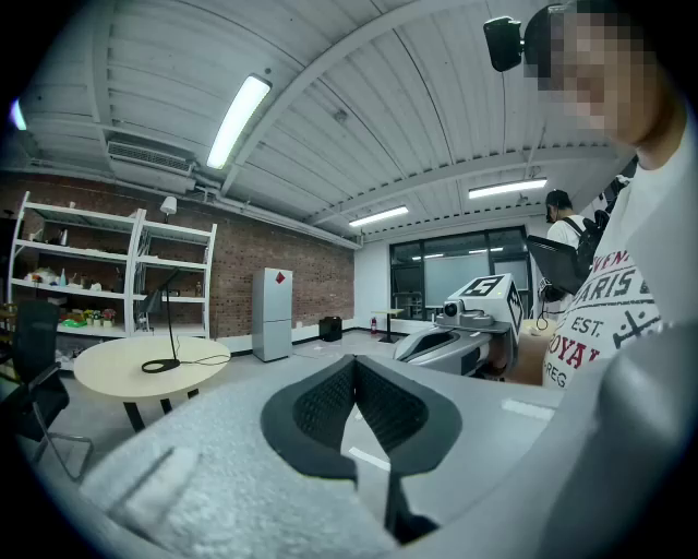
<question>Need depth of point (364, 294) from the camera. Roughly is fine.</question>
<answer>4.6 meters</answer>
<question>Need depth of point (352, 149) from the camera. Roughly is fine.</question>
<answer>1.6 meters</answer>
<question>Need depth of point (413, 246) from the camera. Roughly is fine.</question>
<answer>4.1 meters</answer>
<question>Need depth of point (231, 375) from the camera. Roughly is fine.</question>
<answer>1.7 meters</answer>
